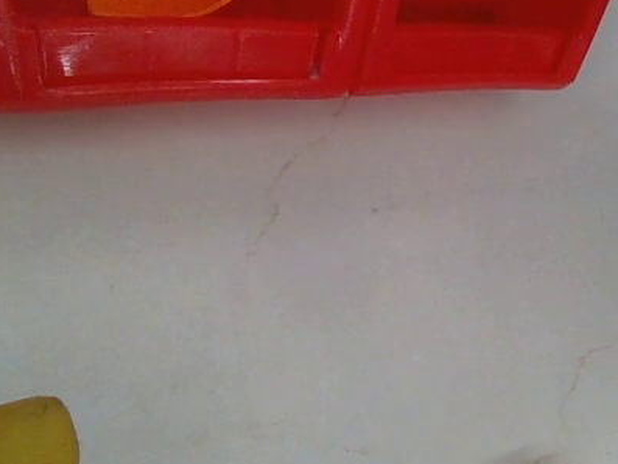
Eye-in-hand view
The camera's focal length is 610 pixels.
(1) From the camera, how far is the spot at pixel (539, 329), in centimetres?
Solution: Depth: 27.7 centimetres.
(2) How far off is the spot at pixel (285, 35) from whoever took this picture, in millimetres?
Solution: 207 millimetres, roughly.
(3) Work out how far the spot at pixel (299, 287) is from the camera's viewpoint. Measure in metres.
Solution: I'd say 0.239 metres.
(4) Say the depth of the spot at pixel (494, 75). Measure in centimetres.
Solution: It's roughly 25.6 centimetres from the lens.
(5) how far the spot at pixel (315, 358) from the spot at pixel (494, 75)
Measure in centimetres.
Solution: 14.0 centimetres
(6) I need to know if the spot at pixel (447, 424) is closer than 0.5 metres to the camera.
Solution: Yes.
